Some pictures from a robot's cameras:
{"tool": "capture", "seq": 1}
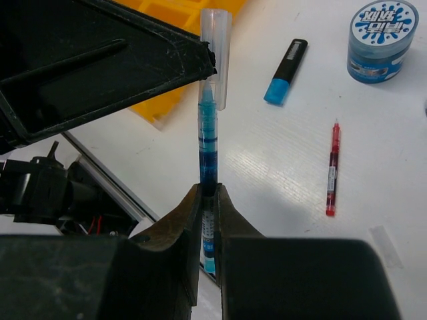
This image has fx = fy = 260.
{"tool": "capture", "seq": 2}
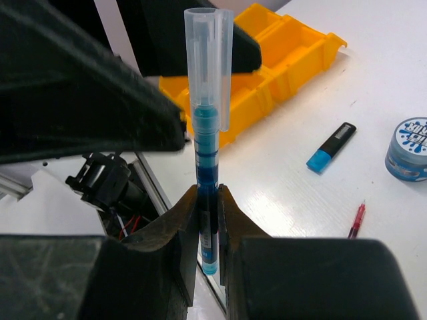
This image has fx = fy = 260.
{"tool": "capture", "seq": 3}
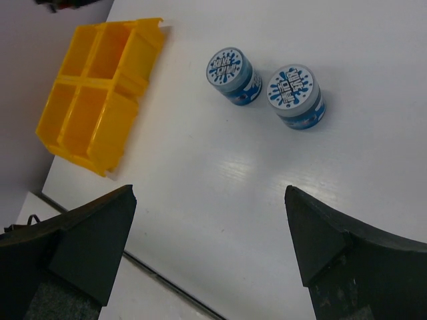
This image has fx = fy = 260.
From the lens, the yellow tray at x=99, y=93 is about 56.3 centimetres away.
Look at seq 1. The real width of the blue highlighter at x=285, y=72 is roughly 2.7 centimetres.
